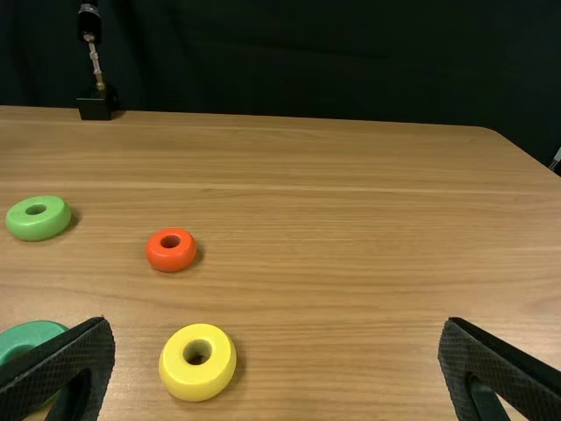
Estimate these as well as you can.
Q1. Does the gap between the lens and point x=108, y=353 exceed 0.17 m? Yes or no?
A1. no

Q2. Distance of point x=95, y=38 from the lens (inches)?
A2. Looks like 20.6 in.

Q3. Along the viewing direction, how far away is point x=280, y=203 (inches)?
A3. 15.5 in, roughly.

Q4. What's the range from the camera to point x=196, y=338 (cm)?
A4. Its depth is about 22.4 cm.

